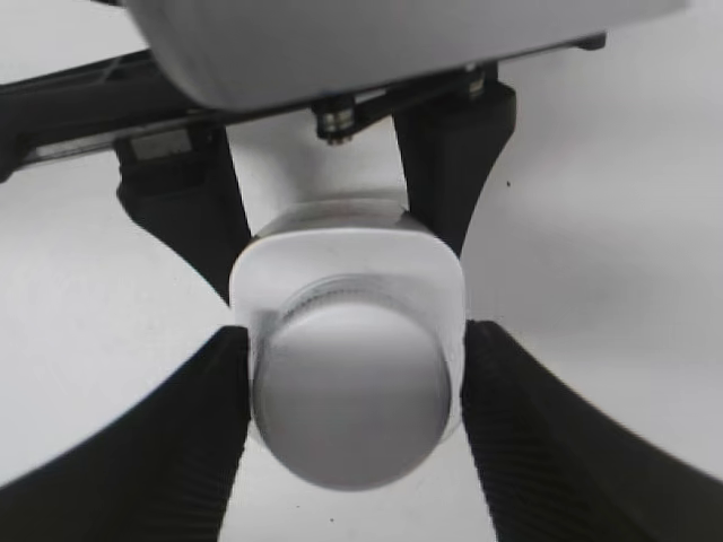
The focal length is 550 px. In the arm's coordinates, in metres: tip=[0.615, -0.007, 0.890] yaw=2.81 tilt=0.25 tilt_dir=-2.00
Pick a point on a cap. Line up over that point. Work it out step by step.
Cap: at (350, 395)
Spot straight below the gripper: (358, 366)
Error right in the image ≈ -0.002 m
Error up in the image ≈ 0.000 m
Image right, in the arm's axes = (cos(yaw), sin(yaw)) = (cos(2.81), sin(2.81)) = (-0.946, 0.326)
Image up, in the arm's axes = (-sin(yaw), cos(yaw)) = (-0.326, -0.946)
Move = error right · image right + error up · image up = -0.002 · (-0.946, 0.326) + 0.000 · (-0.326, -0.946) = (0.002, -0.001) m
Target = tip + move = (0.615, -0.007) + (0.002, -0.001) = (0.617, -0.008) m
Length of the move = √(0.002² + (-0.001)²) = 0.002 m
Lined up before moving (within 0.02 m)? 0.002 < 0.02, so yes
